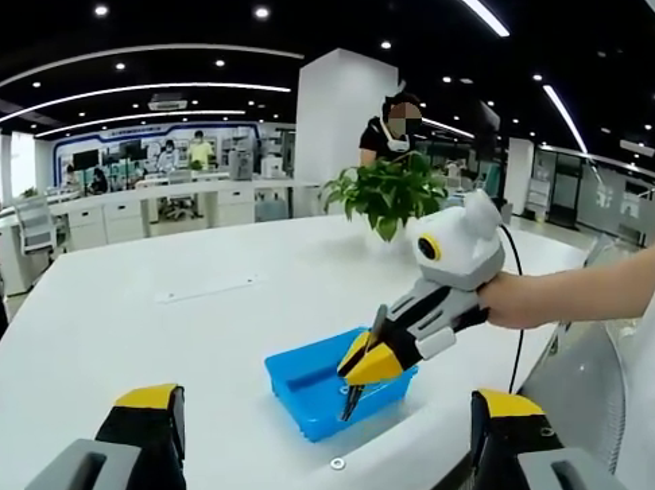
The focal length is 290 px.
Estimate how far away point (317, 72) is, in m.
3.04
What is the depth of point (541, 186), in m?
5.13
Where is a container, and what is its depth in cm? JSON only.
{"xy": [307, 385], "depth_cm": 36.4}
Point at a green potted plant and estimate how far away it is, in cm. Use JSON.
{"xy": [394, 193], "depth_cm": 76.5}
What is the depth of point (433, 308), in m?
0.26
